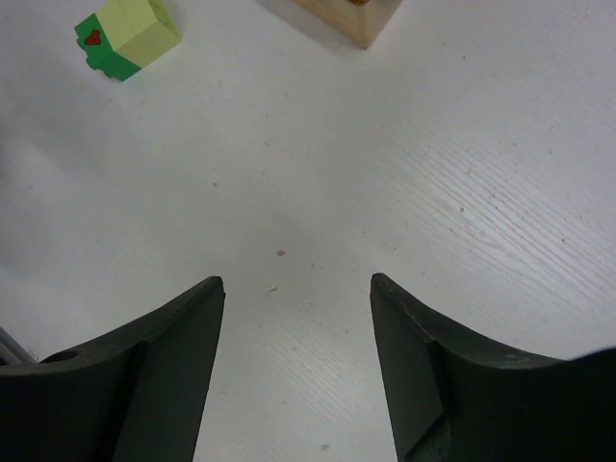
Q: Which is farther away in this picture, the spot at pixel 449,239 or the spot at pixel 33,224? Answer in a sentence.
A: Between the spot at pixel 449,239 and the spot at pixel 33,224, the greater distance from the camera belongs to the spot at pixel 33,224.
Q: Which is closer: the amber-tan translucent box @ 356,19, the spot at pixel 406,172? Answer in a sentence.
A: Of the amber-tan translucent box @ 356,19 and the spot at pixel 406,172, the one in front from the camera's view is the amber-tan translucent box @ 356,19.
Q: Which is nearer in depth, the spot at pixel 82,102 or the spot at pixel 152,374? Answer in a sentence.
A: Of the spot at pixel 82,102 and the spot at pixel 152,374, the lower depth value goes to the spot at pixel 152,374.
Q: Report the depth value at the spot at pixel 154,407. Answer in cm. Answer in a sentence.
A: The distance from the camera to the spot at pixel 154,407 is 8.3 cm.
Q: depth of the spot at pixel 355,82
Answer in cm. Answer in a sentence.
A: The spot at pixel 355,82 lies at roughly 25.8 cm from the camera.
Q: What's the straight distance from the spot at pixel 152,374 over to the amber-tan translucent box @ 356,19? Answer in cm. Answer in a sentence.
A: Taking depth into account, the spot at pixel 152,374 and the amber-tan translucent box @ 356,19 are 21.5 cm apart.
